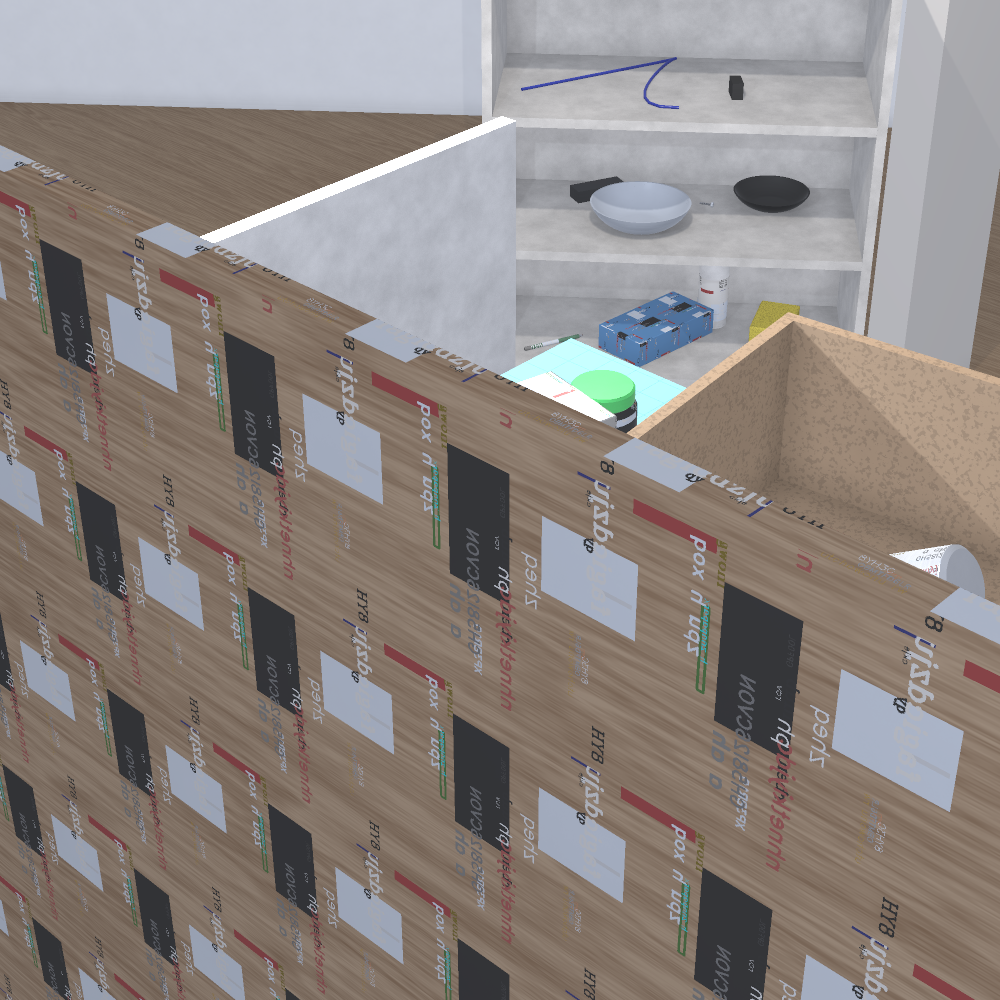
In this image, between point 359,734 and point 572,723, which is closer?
point 572,723

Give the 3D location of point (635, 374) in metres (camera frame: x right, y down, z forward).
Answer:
(0.141, -0.130, 1.943)

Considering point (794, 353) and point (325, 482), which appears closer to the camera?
point (325, 482)

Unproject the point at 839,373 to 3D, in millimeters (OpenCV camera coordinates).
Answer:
(303, -113, 1672)

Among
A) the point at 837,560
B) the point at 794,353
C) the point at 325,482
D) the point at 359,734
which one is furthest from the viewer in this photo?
the point at 794,353

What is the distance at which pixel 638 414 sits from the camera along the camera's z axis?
1.874m

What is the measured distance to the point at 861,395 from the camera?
5.474ft

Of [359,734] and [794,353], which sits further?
[794,353]

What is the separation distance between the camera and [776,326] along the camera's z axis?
1668mm

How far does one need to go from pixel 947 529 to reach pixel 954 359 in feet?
7.030

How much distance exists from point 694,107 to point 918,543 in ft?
5.104

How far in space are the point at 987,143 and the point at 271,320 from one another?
9.374 ft

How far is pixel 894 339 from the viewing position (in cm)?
356.3

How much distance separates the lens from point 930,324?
3.599 meters

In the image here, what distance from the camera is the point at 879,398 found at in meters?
1.658

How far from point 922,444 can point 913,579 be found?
3.264ft

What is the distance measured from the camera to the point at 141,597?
108.9 cm

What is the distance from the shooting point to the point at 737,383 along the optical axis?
1.626 metres

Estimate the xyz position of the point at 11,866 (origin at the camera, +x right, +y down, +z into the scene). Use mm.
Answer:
(-369, 277, 1415)

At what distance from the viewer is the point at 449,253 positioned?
1.953 meters

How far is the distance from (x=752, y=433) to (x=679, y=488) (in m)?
0.963

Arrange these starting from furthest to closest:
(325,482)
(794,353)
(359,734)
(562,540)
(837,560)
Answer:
1. (794,353)
2. (359,734)
3. (325,482)
4. (562,540)
5. (837,560)

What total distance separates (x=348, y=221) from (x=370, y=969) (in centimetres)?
92.5
